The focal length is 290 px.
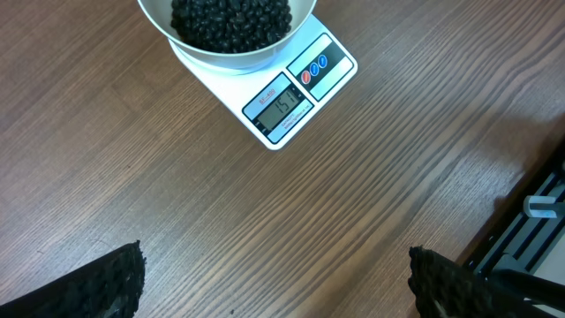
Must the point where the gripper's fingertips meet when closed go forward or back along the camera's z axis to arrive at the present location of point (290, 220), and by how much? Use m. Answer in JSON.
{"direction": "forward", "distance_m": 0.240}

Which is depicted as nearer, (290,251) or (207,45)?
(207,45)

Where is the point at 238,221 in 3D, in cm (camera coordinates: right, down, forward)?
(-5.2, 7.0, 32.9)

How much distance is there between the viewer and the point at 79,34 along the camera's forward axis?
0.335 m

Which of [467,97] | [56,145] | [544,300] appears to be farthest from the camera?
[467,97]

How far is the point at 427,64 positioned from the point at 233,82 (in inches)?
10.04

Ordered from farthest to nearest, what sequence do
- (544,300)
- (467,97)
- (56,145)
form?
(467,97) > (56,145) > (544,300)

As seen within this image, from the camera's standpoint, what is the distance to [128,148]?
32.6cm

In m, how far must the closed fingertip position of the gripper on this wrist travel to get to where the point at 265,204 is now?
0.241

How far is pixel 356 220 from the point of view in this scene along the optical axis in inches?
13.50

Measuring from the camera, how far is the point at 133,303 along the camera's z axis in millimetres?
90

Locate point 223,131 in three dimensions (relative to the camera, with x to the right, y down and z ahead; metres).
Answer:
(-0.071, -0.034, 0.339)

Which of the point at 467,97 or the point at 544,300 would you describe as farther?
the point at 467,97

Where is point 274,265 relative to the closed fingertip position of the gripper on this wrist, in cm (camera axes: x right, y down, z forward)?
(-0.9, 8.7, 23.3)

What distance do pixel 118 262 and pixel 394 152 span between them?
33.4cm

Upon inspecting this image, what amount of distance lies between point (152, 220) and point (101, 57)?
0.657ft

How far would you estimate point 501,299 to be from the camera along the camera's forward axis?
0.205ft

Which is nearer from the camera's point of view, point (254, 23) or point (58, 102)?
point (254, 23)

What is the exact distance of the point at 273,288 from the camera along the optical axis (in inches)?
12.80

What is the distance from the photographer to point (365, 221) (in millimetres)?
344

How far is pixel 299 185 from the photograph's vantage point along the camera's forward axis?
341 millimetres

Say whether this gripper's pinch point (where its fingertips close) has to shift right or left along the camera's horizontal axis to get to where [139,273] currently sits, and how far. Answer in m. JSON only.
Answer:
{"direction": "left", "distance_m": 0.047}

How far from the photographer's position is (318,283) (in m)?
0.331

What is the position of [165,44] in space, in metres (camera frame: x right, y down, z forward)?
(-0.143, -0.139, 0.344)

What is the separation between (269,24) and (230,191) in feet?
0.616

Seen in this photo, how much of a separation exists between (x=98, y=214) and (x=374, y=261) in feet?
1.052

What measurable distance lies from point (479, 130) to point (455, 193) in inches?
3.63
